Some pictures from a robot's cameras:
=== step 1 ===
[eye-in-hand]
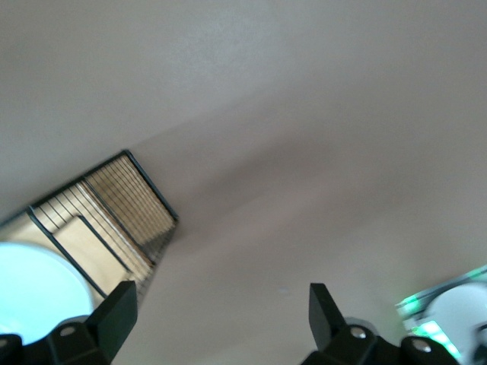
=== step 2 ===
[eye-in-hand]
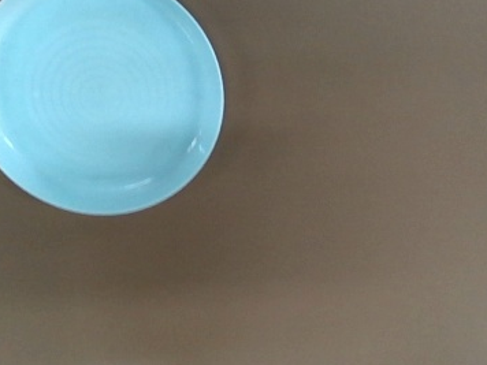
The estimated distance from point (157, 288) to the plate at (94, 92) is 192 millimeters.
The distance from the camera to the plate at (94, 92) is 398 millimeters.
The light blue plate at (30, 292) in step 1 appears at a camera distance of 396 millimeters.
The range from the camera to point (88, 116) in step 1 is 482 millimeters.
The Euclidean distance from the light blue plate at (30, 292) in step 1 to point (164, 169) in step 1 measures 258 millimeters.
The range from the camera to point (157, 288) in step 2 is 486 millimeters.
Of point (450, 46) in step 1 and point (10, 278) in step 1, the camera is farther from point (450, 46) in step 1.
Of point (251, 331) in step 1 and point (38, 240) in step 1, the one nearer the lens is point (38, 240) in step 1.
